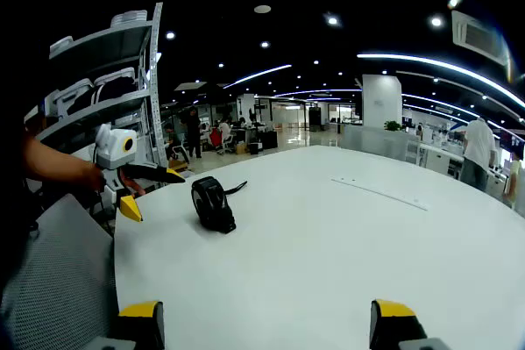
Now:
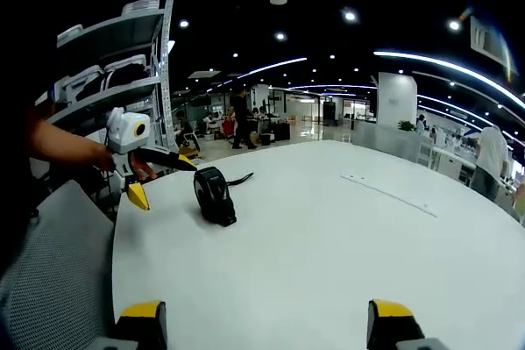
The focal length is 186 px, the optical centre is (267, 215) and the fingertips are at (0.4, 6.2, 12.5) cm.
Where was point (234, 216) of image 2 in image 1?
[234, 223]
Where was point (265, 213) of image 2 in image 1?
[262, 219]
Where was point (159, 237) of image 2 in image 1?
[156, 247]
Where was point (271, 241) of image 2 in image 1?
[270, 244]
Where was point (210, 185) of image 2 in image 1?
[209, 194]
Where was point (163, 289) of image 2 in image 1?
[166, 296]
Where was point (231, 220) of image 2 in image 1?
[231, 227]
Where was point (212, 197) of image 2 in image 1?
[211, 206]
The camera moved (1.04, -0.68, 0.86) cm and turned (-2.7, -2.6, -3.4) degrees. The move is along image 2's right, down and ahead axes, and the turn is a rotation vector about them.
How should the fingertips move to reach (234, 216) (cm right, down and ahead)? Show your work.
Same point in image 1: (234, 223)
Lens distortion: small
With the camera's turn undone = (234, 223) rotated by (2.7, 2.6, 3.4) degrees = (243, 213)
Shift in x = 243 − 234 = 9 px, too small to triangulate
Depth by eye ≈ 32.0 cm
Right of the camera = (x − centre x) × depth / focal length = (234 − 267) × 32.0 / 186 = -5.7 cm
Down from the camera = (y − centre y) × depth / focal length = (216 − 215) × 32.0 / 186 = 0.2 cm
From the fingertips = (right, down, depth) − fingertips = (-5.7, 0.2, 32.0) − (0.4, 6.2, 12.5) = (-6.1, -6.0, 19.5) cm
Between the fingers? no
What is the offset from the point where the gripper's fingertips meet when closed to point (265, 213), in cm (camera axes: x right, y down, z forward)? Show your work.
Same point in image 1: (262, 219)
Lens distortion: small
With the camera's turn undone = (262, 219) rotated by (2.7, 2.6, 3.4) degrees = (270, 210)
Shift in x = 270 − 265 = 5 px, too small to triangulate
Depth by eye ≈ 34.3 cm
Right of the camera = (x − centre x) × depth / focal length = (265 − 267) × 34.3 / 186 = -0.4 cm
Down from the camera = (y − centre y) × depth / focal length = (213 − 215) × 34.3 / 186 = -0.4 cm
From the fingertips = (right, down, depth) − fingertips = (-0.4, -0.4, 34.3) − (0.4, 6.2, 12.5) = (-0.8, -6.6, 21.8) cm
Between the fingers? no
